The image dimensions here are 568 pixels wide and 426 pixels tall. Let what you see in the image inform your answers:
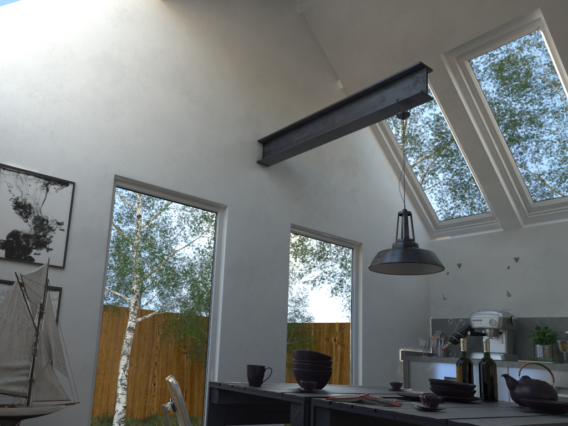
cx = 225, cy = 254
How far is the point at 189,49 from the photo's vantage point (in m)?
3.92

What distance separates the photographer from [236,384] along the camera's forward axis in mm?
2696

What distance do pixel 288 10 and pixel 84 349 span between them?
368 cm

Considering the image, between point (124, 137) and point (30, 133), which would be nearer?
point (30, 133)

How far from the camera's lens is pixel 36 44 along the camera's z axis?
3193 millimetres

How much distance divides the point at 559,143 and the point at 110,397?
171 inches

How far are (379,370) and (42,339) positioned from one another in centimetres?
342

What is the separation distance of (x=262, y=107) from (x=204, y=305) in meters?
1.85

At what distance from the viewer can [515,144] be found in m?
4.50

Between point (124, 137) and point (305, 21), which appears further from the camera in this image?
point (305, 21)

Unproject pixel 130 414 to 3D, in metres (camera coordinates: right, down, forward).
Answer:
(-0.66, 1.10, 3.34)

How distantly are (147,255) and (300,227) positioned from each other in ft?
5.15

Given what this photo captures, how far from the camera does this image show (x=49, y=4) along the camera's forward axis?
3.28m

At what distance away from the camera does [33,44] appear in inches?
125

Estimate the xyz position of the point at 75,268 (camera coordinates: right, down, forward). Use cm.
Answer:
(-97, 9, 315)

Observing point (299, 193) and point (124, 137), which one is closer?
point (124, 137)

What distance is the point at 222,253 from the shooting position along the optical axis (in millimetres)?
3904

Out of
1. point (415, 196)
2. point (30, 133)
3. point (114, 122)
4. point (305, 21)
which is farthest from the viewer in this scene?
point (415, 196)

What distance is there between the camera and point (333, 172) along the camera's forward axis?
476 cm

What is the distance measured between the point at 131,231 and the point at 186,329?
844 mm

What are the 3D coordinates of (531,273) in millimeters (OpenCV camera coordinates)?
(2941, 180, 4649)

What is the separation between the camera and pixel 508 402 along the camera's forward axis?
273cm

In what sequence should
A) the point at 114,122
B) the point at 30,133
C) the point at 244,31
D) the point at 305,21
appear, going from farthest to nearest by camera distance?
the point at 305,21, the point at 244,31, the point at 114,122, the point at 30,133
